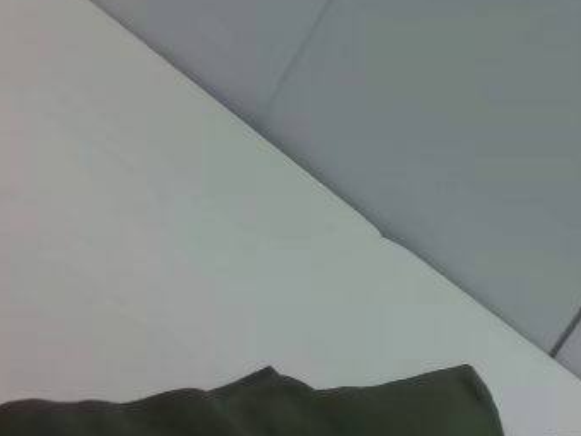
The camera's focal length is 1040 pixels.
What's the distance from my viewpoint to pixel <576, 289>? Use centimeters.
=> 87.1 cm
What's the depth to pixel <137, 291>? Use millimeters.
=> 541 mm
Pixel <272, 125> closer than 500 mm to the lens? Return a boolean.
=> false
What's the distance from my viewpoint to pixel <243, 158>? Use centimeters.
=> 91.7 cm
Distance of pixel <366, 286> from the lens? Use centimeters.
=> 77.0 cm
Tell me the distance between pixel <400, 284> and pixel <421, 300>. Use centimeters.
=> 2.1 cm
